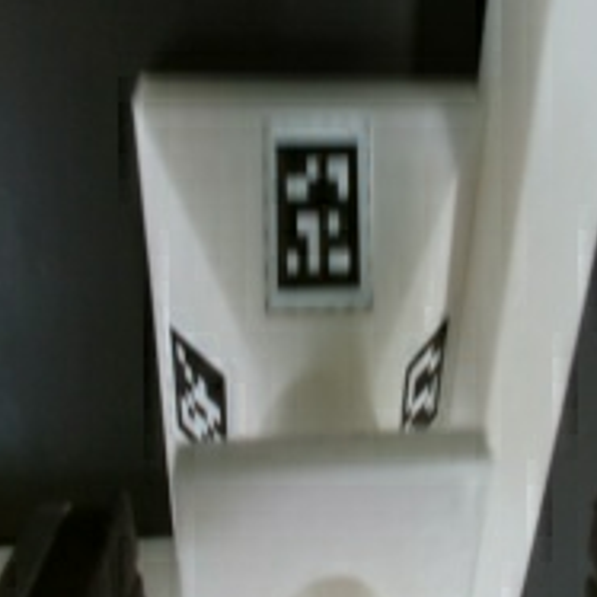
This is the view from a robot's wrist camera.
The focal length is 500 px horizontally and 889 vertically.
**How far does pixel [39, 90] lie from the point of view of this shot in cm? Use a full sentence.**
Pixel [39, 90] appears at a camera distance of 12.8 centimeters.

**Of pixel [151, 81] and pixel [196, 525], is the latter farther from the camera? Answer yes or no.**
no

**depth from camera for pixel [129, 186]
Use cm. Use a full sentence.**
Measured from the camera, pixel [129, 186] is 13.7 centimeters away.

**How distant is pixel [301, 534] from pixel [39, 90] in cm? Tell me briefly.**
Straight-line distance, pixel [39, 90] to pixel [301, 534]: 9.2 centimeters.

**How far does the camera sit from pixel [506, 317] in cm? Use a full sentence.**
The camera sees pixel [506, 317] at a depth of 11.7 centimeters.

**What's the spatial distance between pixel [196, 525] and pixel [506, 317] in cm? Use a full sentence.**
Measured in 3D, the distance from pixel [196, 525] to pixel [506, 317] is 7.5 centimeters.

